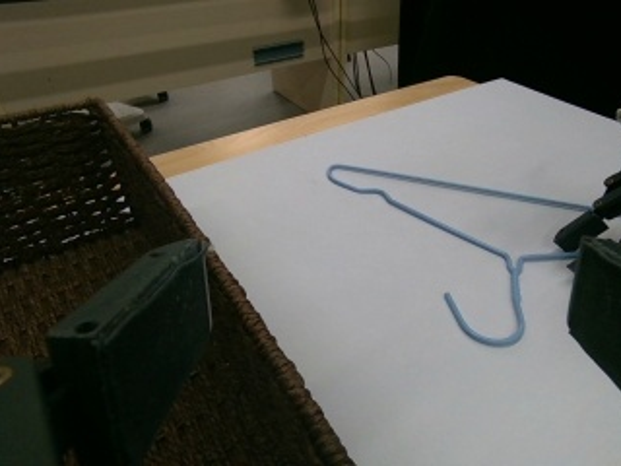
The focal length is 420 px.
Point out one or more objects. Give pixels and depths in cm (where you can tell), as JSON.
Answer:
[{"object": "hanger", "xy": [439, 218]}, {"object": "dark brown wicker basket", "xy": [33, 195], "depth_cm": 34.5}]

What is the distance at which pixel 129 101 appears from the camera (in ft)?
6.888

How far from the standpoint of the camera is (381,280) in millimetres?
339

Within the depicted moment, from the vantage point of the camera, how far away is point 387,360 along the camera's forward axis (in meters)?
0.280

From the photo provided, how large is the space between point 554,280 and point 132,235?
36.5cm

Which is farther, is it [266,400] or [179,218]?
[179,218]

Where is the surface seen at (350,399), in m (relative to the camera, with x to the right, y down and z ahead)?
(0.025, 0.103, 0.261)

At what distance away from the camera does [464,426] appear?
24.2 centimetres

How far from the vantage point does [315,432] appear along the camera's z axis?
0.127 m

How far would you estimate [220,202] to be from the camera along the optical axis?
0.429m

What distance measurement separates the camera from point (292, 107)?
6.724 ft

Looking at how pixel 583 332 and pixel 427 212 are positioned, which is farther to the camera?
pixel 427 212

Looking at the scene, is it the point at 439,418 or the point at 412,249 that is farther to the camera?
the point at 412,249

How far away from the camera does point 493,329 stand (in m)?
0.295

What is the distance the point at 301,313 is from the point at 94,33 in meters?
1.277

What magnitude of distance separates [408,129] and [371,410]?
1.300ft

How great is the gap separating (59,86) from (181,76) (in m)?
0.357

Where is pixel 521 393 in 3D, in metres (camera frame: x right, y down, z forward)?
(0.134, 0.102, 0.257)
